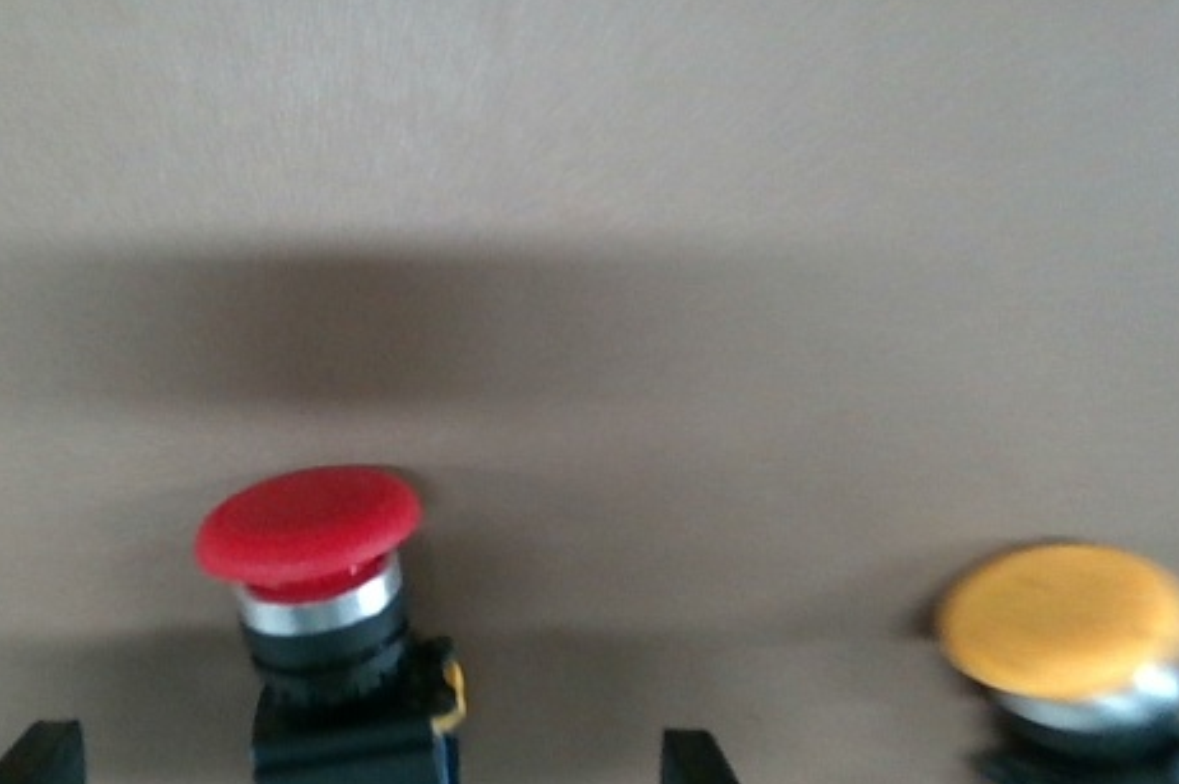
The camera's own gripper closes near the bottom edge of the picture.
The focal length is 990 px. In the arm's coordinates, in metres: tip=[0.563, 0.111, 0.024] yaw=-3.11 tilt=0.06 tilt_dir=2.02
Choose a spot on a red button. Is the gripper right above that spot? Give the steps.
Red button: at (306, 635)
Spot straight below the gripper: (383, 737)
Gap right in the image ≈ -0.012 m
Gap up in the image ≈ 0.019 m
Image right, in the arm's axes = (cos(yaw), sin(yaw)) = (cos(-3.11), sin(-3.11)) = (-1.000, -0.032)
Image up, in the arm's axes = (-sin(yaw), cos(yaw)) = (0.032, -1.000)
Move = gap right × image right + gap up × image up = -0.012 × (-1.000, -0.032) + 0.019 × (0.032, -1.000) = (0.013, -0.019) m
New position = tip + move = (0.563, 0.111) + (0.013, -0.019) = (0.576, 0.092) m
Distance to move = √(0.013² + (-0.019)²) = 0.023 m
Lined up (within 0.02 m)? 0.023 ≥ 0.02, so no
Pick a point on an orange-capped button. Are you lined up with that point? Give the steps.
Orange-capped button: at (1075, 660)
Spot straight below the gripper: (383, 737)
Gap right in the image ≈ 0.120 m
Gap up in the image ≈ 0.011 m
Image right, in the arm's axes = (cos(yaw), sin(yaw)) = (cos(-3.11), sin(-3.11)) = (-1.000, -0.032)
Image up, in the arm's axes = (-sin(yaw), cos(yaw)) = (0.032, -1.000)
Move = gap right × image right + gap up × image up = 0.120 × (-1.000, -0.032) + 0.011 × (0.032, -1.000) = (-0.120, -0.015) m
New position = tip + move = (0.563, 0.111) + (-0.120, -0.015) = (0.443, 0.096) m
Distance to move = √((-0.120)² + (-0.015)²) = 0.121 m
Lined up (within 0.02 m)? 0.121 ≥ 0.02, so no
